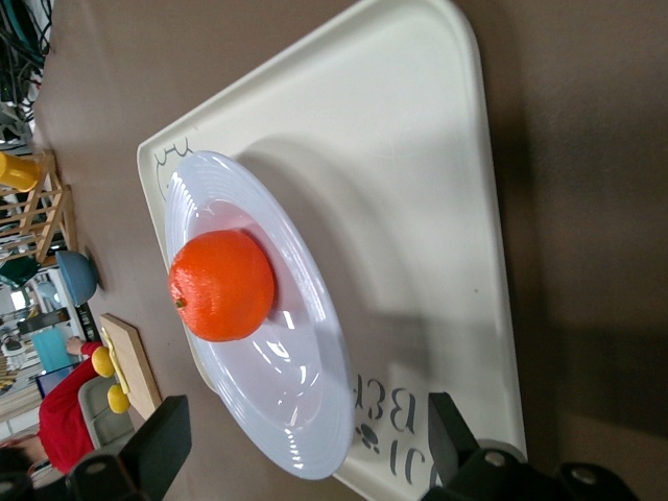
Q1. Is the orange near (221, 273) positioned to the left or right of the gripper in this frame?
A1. left

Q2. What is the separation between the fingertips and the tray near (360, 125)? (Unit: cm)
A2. 12.2 cm

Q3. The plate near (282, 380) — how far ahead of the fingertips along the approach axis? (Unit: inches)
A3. 5.9 in

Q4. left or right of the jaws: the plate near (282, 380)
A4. left

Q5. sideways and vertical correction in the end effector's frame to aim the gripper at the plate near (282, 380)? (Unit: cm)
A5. left by 3.1 cm, then down by 5.9 cm

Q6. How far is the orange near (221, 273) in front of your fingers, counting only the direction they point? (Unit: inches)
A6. 3.3 in

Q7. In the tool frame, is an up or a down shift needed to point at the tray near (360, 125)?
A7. up

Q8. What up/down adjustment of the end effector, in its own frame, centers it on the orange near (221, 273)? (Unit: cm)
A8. up by 3.7 cm

